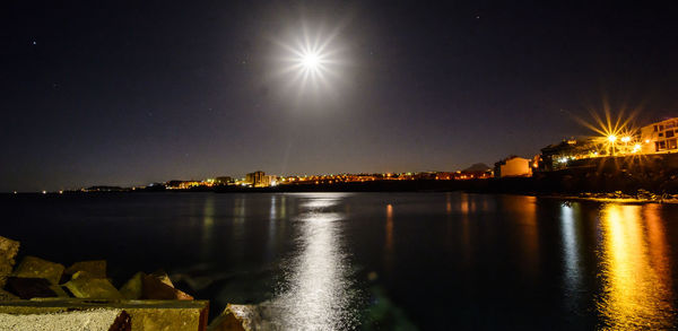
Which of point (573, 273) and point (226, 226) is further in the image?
point (226, 226)

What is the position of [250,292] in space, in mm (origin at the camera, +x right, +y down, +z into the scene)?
(-2640, 3766, 10312)

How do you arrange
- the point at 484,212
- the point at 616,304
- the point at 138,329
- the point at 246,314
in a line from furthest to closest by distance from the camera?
the point at 484,212 > the point at 616,304 > the point at 246,314 > the point at 138,329

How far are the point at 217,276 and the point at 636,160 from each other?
65927 mm

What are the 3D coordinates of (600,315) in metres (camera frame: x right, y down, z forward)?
(5.79, 3.33, 7.67)

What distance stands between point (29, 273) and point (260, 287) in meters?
5.54

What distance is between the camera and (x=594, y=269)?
38.8 feet

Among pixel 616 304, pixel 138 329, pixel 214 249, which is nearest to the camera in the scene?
pixel 138 329

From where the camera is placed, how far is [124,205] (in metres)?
79.9

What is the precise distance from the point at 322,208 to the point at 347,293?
4684 centimetres

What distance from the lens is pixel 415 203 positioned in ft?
212

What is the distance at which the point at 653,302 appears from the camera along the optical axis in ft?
27.1

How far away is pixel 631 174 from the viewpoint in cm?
5094

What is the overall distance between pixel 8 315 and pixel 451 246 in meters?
17.4

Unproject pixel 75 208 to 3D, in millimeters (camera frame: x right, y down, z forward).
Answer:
(-50581, 8232, 66438)

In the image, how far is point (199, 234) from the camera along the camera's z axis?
25.3 metres

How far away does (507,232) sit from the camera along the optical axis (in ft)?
75.0

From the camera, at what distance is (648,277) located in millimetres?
10469

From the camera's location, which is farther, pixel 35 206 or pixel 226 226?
pixel 35 206

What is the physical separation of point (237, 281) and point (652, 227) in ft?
79.3

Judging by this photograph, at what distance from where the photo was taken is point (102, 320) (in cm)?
358

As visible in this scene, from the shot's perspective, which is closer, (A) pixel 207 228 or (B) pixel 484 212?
(A) pixel 207 228

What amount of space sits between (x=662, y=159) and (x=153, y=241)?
215 ft
